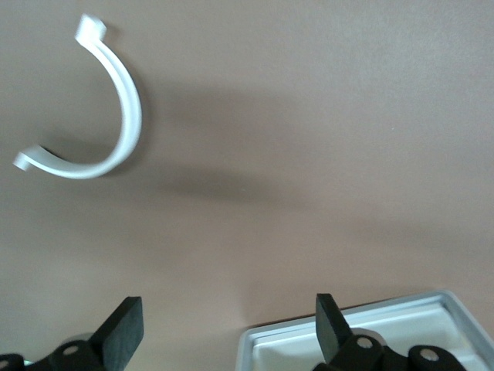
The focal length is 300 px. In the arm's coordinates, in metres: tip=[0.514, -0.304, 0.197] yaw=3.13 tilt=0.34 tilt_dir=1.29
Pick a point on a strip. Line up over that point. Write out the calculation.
Strip: pixel (132, 115)
Spot straight below the gripper: (256, 174)
Offset right in the image: about -0.131 m
Offset up in the image: about 0.069 m
Image right, in the arm's axes = (cos(yaw), sin(yaw)) = (cos(3.13), sin(3.13)) = (-1.000, 0.012)
Image up, in the arm's axes = (-sin(yaw), cos(yaw)) = (-0.012, -1.000)
Move = offset right * image right + offset up * image up = -0.131 * (-1.000, 0.012) + 0.069 * (-0.012, -1.000) = (0.130, -0.071) m
Goal = tip + move = (0.514, -0.304) + (0.130, -0.071) = (0.644, -0.375) m
Distance to move = sqrt(0.130^2 + (-0.071)^2) = 0.148 m
Lined up to begin with (within 0.02 m)? 0.148 >= 0.02, so no
